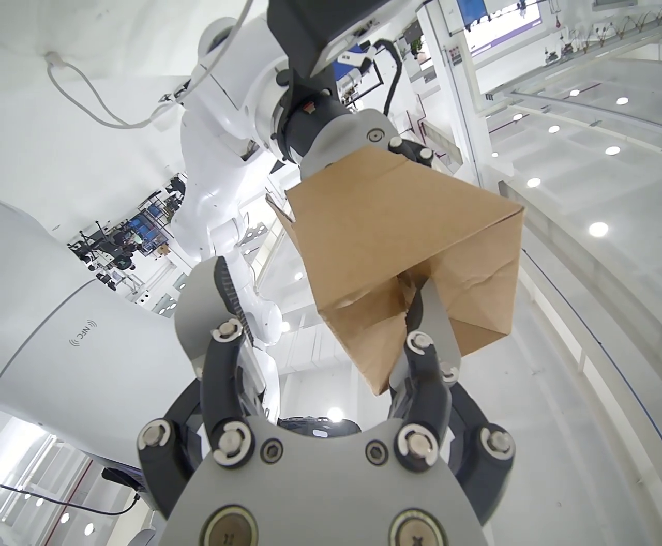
Input: How far is the point at x=476, y=375 from where the picture was taken?
[1] 6.67 meters [2] 11.20 meters [3] 3.97 meters [4] 18.81 meters
Output: [3]
Input: How far away from the viewer does the point at x=461, y=89 sit?
[1] 2.35 meters [2] 4.90 meters [3] 1.13 meters
Output: [2]
Input: I want to know how far the point at x=426, y=421 is from the camera.
[1] 0.02 meters [2] 0.01 meters [3] 0.03 meters [4] 0.07 meters
Output: [4]
Input: Estimate the distance from the camera to the point at x=545, y=153.
[1] 4.90 meters [2] 1.15 meters [3] 2.37 meters [4] 10.13 meters
Output: [1]
